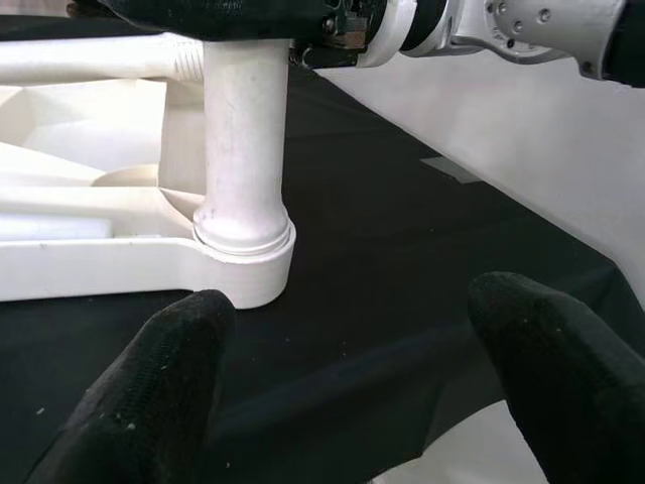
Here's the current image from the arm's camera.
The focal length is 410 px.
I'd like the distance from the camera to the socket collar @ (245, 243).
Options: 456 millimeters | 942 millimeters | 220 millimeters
220 millimeters
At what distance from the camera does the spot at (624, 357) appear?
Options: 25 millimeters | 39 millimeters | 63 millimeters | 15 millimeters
63 millimeters
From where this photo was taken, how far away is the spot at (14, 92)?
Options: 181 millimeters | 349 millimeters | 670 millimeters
349 millimeters
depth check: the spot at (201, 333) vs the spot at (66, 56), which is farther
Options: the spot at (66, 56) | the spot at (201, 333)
the spot at (66, 56)
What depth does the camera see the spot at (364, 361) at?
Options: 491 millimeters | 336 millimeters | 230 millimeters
230 millimeters
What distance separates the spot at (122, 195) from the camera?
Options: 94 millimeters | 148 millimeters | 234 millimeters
234 millimeters
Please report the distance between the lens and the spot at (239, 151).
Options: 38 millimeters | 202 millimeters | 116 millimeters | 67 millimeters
202 millimeters
